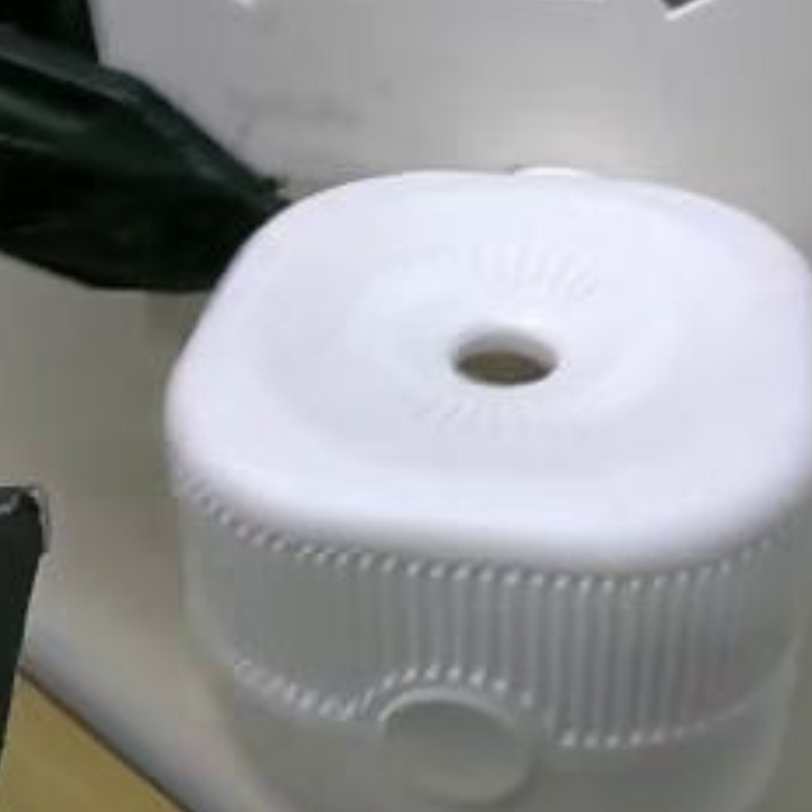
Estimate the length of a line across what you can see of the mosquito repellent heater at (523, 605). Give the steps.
Actual span ≈ 5.0 cm
Edges: (194, 605), (799, 605)
Apparent span = 799 − 194 = 605 px
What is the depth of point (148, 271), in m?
0.165
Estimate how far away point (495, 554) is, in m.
0.100
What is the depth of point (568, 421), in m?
0.111
